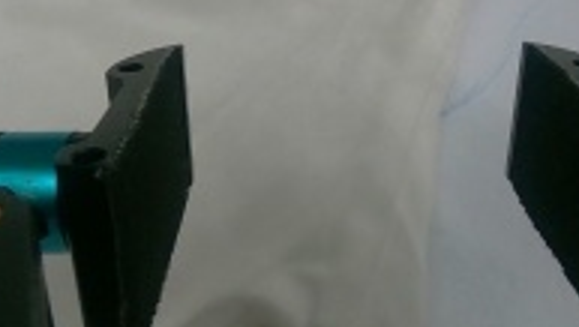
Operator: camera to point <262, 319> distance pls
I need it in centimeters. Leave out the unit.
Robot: 11.5
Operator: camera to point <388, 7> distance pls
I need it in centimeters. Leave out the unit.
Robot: 14.9
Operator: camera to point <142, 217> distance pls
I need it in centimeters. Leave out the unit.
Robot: 8.5
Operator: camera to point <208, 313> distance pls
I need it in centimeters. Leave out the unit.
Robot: 11.6
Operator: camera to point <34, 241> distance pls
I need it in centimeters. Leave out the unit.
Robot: 6.9
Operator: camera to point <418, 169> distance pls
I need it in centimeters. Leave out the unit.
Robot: 13.6
